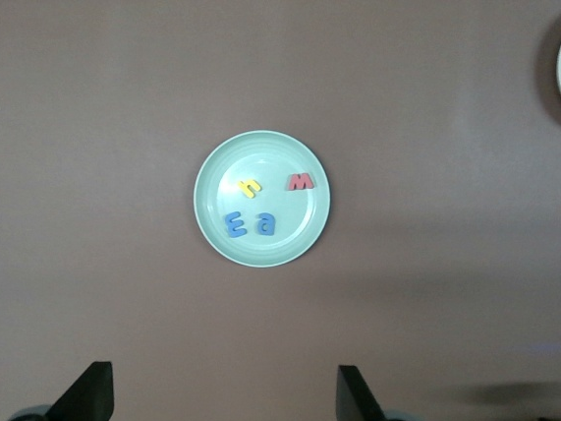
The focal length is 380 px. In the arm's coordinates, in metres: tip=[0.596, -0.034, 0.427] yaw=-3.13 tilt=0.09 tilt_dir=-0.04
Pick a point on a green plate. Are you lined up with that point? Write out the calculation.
Green plate: at (271, 251)
Spot straight below the gripper: (268, 258)
Error right in the image ~ 0.005 m
Error up in the image ~ 0.010 m
Image right, in the arm's axes = (cos(yaw), sin(yaw)) = (cos(-3.13), sin(-3.13)) = (-1.000, -0.012)
Image up, in the arm's axes = (-sin(yaw), cos(yaw)) = (0.012, -1.000)
Move = error right * image right + error up * image up = 0.005 * (-1.000, -0.012) + 0.010 * (0.012, -1.000) = (-0.005, -0.010) m
Target = tip + move = (0.596, -0.034) + (-0.005, -0.010) = (0.591, -0.044) m
Distance to move = sqrt((-0.005)**2 + (-0.010)**2) = 0.011 m
Lined up (within 0.02 m)? 0.011 < 0.02, so yes
